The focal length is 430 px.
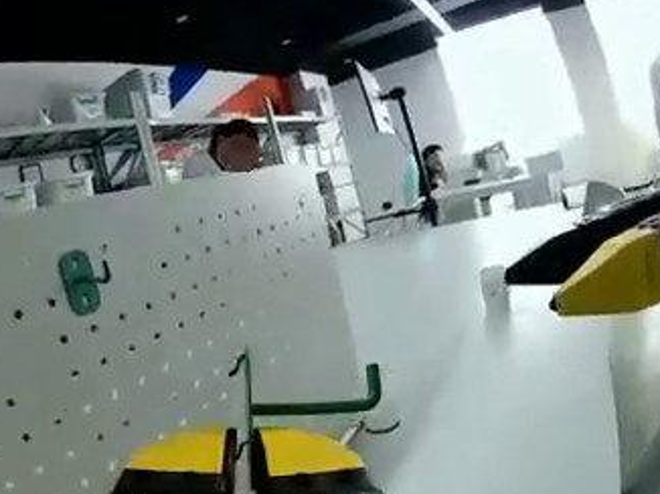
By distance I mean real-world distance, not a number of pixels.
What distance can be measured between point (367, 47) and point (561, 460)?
19.352 ft

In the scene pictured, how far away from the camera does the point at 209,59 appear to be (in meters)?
3.99

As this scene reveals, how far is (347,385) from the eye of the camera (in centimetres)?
55.6

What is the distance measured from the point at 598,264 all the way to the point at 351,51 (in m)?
5.95

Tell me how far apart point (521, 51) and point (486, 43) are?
492mm

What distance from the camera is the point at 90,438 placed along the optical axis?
0.785 ft

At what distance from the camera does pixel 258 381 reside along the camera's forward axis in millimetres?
401

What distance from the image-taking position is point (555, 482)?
34.6 centimetres

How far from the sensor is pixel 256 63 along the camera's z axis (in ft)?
15.18

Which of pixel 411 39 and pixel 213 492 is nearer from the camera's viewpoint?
pixel 213 492

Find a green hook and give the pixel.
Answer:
[316, 405]

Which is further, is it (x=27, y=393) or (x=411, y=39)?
(x=411, y=39)

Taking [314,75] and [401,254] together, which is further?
[314,75]

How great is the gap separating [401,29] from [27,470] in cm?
600.5

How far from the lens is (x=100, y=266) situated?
267mm

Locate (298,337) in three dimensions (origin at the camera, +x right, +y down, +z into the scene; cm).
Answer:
(-3.3, 10.0, 46.9)

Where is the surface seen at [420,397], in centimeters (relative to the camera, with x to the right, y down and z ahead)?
(14.3, 22.4, 61.0)

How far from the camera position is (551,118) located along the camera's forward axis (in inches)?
190.56

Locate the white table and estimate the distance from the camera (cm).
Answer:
(492,420), 49.8 cm
